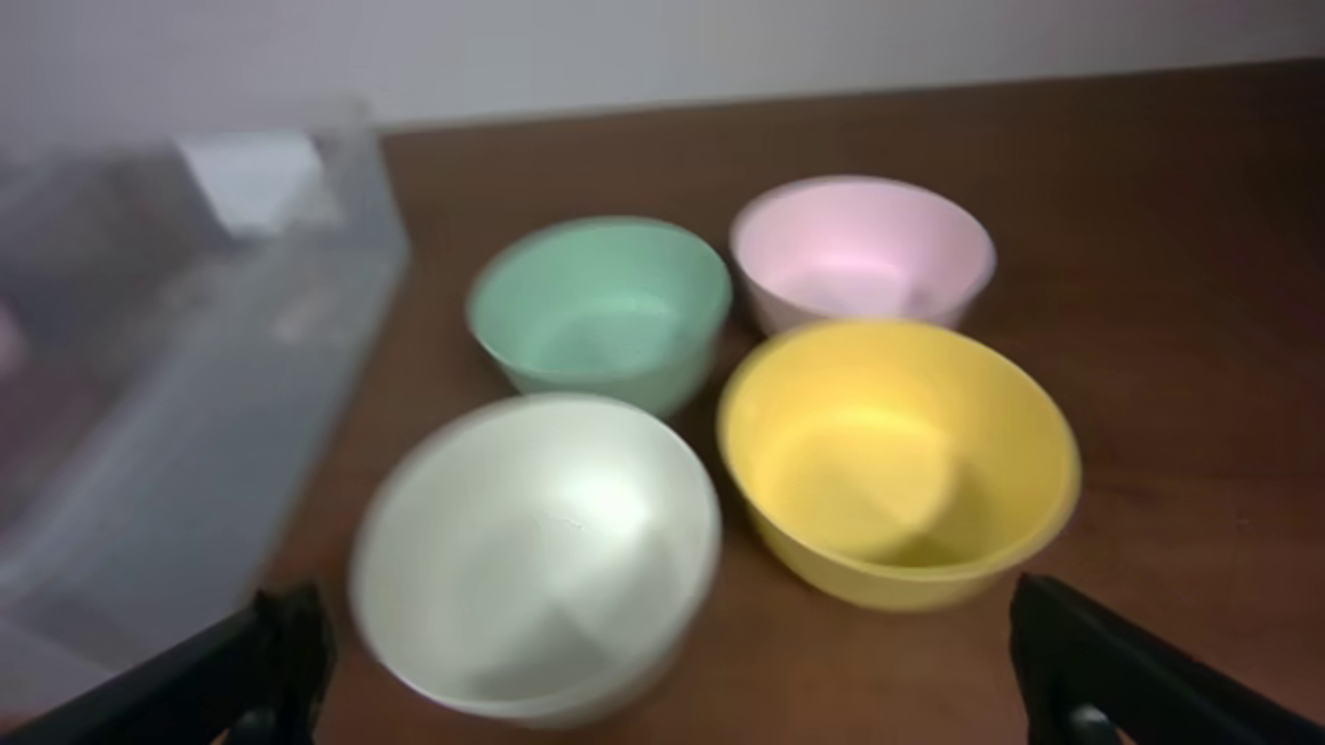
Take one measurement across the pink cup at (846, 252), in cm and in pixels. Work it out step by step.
Actual size ≈ 12.1 cm
Edges: (736, 258), (993, 246)
Apparent size = √((993 − 736)² + (258 − 246)²) = 257 px
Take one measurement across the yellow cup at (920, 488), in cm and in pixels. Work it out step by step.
Actual size ≈ 11.8 cm
Edges: (814, 325), (983, 585)
Apparent size = √((983 − 814)² + (585 − 325)²) = 310 px
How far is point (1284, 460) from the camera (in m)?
0.269
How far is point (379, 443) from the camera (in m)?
0.324
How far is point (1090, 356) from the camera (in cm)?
32.1
